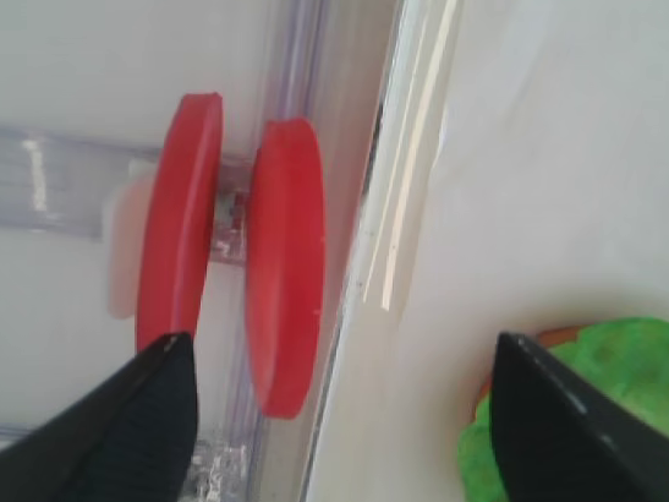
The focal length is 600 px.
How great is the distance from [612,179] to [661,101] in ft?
0.101

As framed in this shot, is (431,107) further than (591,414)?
Yes

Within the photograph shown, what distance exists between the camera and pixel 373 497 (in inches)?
10.33

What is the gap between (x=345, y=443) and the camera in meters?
0.252

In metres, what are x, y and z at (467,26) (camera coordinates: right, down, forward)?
(0.044, -0.074, 0.194)

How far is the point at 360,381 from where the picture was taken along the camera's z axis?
241 millimetres

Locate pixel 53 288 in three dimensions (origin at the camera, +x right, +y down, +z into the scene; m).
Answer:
(-0.100, 0.013, 0.217)

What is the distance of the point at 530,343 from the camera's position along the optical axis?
11.3 centimetres

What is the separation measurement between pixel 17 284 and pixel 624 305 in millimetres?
226

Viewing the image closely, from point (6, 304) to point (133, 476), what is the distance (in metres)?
0.155

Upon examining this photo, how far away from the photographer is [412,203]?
21.5cm

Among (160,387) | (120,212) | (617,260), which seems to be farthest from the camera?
(617,260)

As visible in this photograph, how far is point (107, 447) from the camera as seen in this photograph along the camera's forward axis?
0.081m

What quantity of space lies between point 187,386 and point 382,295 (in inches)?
4.84

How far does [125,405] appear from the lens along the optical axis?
3.50 inches

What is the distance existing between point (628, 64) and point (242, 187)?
138 mm

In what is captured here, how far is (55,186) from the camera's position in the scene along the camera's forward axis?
0.668 feet

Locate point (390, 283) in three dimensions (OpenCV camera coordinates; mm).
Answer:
(21, 12, 227)

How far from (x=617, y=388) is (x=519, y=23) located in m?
0.137

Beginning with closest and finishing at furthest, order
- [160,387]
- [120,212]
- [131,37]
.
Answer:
[160,387] < [120,212] < [131,37]

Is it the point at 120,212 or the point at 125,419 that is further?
the point at 120,212

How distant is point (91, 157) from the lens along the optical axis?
0.659 feet

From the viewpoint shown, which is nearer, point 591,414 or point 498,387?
point 591,414
